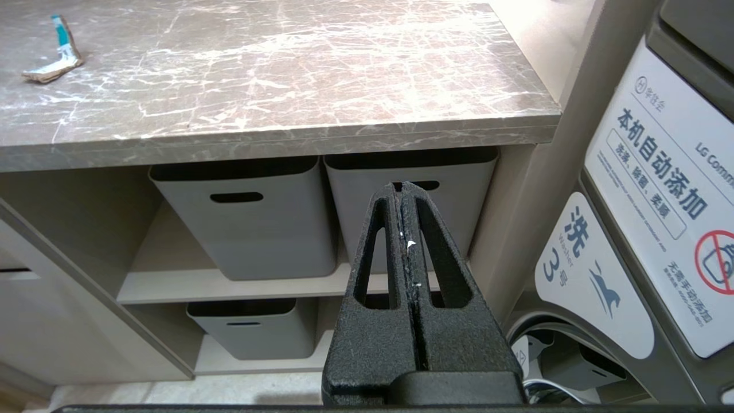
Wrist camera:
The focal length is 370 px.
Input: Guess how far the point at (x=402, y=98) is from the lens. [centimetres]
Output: 40.5 cm.
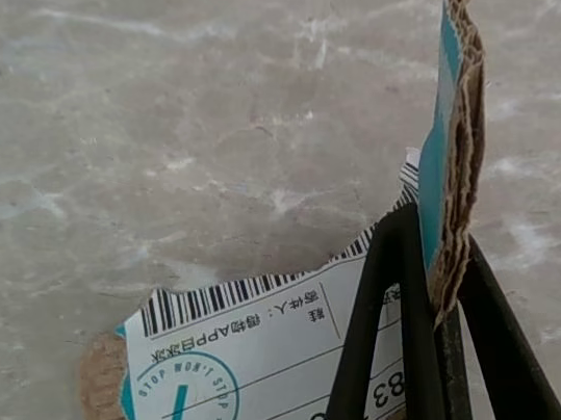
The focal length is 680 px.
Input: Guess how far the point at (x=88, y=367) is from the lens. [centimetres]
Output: 15.1 cm.
